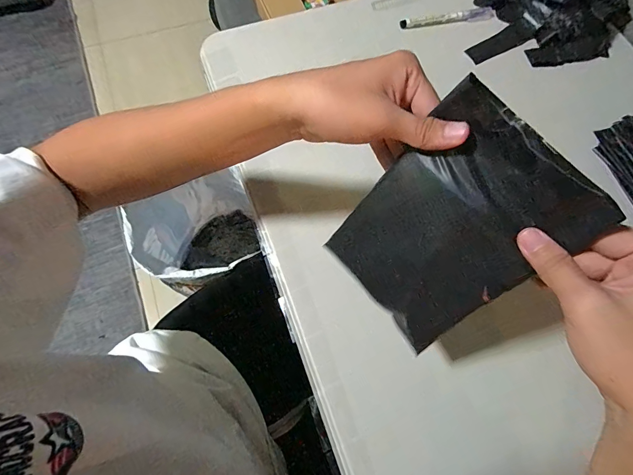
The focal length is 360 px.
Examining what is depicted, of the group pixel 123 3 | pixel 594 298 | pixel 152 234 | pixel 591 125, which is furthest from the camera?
pixel 123 3

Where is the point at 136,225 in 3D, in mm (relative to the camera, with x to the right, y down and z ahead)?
(-333, -22, 703)

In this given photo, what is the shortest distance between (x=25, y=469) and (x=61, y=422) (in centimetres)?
2.6

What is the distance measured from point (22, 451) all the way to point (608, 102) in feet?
2.24

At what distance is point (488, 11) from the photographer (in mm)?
513

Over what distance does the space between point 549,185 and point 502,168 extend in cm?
3.1

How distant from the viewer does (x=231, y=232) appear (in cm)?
110.1

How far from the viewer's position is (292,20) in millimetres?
525

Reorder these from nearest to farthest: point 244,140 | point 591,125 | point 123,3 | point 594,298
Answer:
point 594,298 → point 244,140 → point 591,125 → point 123,3

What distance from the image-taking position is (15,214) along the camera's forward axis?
27.6 centimetres

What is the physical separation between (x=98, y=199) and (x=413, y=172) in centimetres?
28.6

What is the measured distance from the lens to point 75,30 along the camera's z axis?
59.11 inches

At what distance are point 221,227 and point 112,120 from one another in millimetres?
804

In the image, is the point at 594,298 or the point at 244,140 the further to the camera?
the point at 244,140

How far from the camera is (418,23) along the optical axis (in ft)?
1.67

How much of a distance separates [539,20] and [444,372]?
0.50 meters

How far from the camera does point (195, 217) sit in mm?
932

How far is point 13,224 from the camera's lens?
0.902 ft

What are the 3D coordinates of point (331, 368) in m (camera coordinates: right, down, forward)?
(0.016, 0.127, 0.346)

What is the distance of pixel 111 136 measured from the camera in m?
0.32

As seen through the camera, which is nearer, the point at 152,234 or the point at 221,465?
the point at 221,465

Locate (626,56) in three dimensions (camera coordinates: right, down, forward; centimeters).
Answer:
(45.9, -26.8, 49.0)
